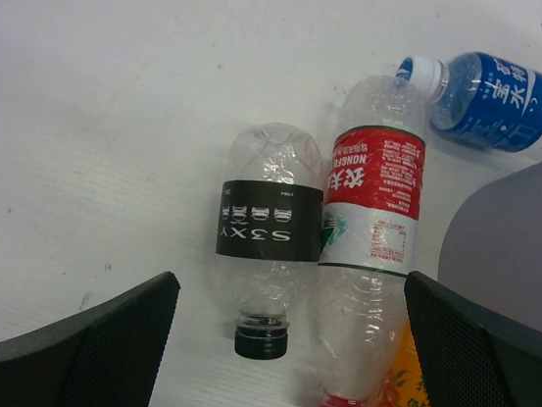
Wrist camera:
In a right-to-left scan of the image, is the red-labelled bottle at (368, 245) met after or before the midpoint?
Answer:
before
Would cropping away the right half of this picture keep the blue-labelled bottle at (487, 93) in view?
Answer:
no
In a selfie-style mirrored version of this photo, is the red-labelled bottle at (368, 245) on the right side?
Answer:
no
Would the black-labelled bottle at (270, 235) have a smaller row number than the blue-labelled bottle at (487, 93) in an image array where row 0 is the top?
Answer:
no
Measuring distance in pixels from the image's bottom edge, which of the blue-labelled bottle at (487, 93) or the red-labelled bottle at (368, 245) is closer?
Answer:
the red-labelled bottle
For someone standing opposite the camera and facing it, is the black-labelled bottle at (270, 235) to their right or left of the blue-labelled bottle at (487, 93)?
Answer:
right
